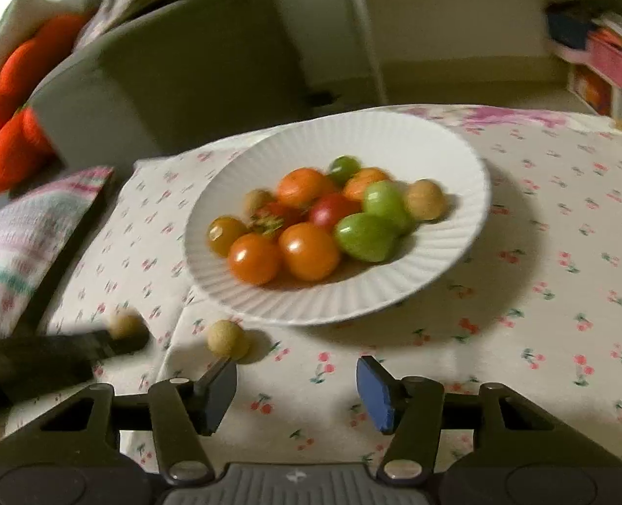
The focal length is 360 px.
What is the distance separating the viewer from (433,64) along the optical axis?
3.498ft

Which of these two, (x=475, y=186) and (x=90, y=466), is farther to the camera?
(x=475, y=186)

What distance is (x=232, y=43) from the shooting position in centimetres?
58.6

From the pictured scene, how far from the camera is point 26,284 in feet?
0.989

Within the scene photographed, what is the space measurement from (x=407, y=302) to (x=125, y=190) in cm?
36.6

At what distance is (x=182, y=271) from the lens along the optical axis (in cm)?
29.0

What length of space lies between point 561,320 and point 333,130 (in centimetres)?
22.9

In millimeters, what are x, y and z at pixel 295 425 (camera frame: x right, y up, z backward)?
(-7, -91, -178)

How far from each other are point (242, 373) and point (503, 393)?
0.162 meters

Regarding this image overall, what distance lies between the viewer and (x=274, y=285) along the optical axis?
211 millimetres

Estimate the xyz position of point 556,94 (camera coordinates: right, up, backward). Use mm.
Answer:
(823, 543, -929)

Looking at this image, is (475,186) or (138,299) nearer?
(475,186)

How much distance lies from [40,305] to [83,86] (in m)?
0.266

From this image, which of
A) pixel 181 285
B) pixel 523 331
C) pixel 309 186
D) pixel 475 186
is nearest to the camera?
pixel 523 331

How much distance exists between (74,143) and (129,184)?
4.96 inches

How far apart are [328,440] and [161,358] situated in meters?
0.135

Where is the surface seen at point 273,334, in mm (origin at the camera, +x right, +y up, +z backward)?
(-23, -51, -223)

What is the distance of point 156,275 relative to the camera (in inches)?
11.67

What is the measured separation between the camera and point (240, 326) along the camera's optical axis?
0.212 metres

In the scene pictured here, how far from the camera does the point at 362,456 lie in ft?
0.512

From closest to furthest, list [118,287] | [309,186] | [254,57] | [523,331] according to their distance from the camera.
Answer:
1. [523,331]
2. [309,186]
3. [118,287]
4. [254,57]

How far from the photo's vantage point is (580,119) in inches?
11.32

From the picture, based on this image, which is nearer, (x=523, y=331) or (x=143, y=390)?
(x=523, y=331)
